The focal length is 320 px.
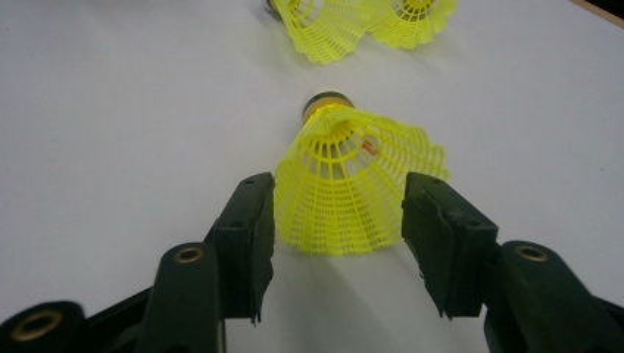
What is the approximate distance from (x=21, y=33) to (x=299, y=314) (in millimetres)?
226

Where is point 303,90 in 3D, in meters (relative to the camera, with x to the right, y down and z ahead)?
(-0.005, -0.052, 0.193)

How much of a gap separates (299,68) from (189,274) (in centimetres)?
17.0

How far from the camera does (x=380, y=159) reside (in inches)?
6.18

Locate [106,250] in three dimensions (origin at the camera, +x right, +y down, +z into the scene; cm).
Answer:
(-7.9, 2.9, 12.3)

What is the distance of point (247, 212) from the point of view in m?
0.077

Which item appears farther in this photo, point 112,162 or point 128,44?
point 128,44

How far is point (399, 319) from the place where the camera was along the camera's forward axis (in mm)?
123

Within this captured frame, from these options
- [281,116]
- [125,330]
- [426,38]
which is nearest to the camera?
[125,330]

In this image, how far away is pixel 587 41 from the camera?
0.285 metres

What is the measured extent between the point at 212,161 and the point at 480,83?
0.622 ft

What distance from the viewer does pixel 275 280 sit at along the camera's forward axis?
12.5 cm

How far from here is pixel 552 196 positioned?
0.171 meters

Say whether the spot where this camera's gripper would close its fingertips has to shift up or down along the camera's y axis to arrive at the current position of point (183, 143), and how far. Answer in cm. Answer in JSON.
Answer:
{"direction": "up", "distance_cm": 2.3}

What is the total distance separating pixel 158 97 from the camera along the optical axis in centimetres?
17.3

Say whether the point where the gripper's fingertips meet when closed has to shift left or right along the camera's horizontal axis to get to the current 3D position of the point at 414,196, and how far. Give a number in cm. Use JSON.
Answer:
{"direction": "right", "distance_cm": 2.1}

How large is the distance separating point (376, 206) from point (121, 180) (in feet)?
0.377

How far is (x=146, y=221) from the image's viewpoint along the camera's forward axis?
5.19 inches

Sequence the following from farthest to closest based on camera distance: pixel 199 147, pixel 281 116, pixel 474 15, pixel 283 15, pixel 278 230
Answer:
pixel 474 15
pixel 283 15
pixel 281 116
pixel 199 147
pixel 278 230

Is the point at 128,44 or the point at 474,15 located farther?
the point at 474,15

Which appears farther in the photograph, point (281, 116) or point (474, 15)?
point (474, 15)

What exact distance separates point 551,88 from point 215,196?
0.247 metres

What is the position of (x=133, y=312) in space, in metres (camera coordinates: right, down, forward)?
(-0.034, 0.026, 0.061)

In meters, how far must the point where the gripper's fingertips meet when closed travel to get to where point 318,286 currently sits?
0.040

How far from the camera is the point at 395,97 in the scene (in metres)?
0.201

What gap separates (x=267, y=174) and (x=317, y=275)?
0.053 meters

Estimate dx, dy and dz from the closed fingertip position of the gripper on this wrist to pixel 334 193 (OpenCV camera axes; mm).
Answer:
(2, 2, 39)
